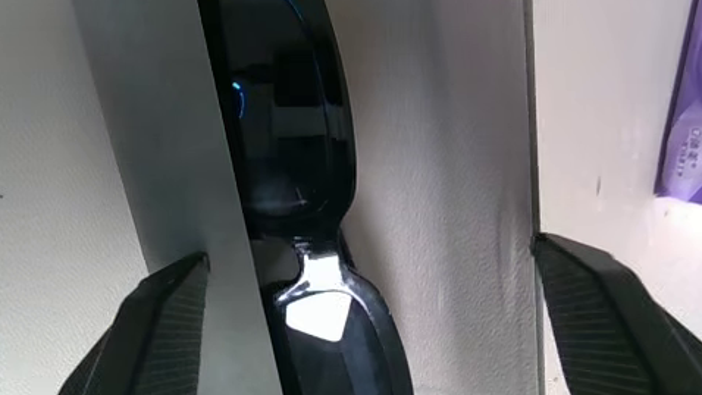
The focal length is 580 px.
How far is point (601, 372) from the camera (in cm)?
9.6
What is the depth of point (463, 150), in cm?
15.1
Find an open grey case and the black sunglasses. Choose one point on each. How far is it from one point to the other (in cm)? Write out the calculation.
Open grey case: pixel (454, 149), depth ≈ 15.4 cm
Black sunglasses: pixel (309, 251), depth ≈ 13.8 cm
Difference in the image plane ≈ 4.7 cm
Depth difference = 15.4 - 13.8 = 1.6 cm
Straight-line distance = √(difference in the image plane² + depth difference²) = √(4.7² + 1.6²) = 5.0 cm
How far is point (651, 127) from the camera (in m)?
0.23
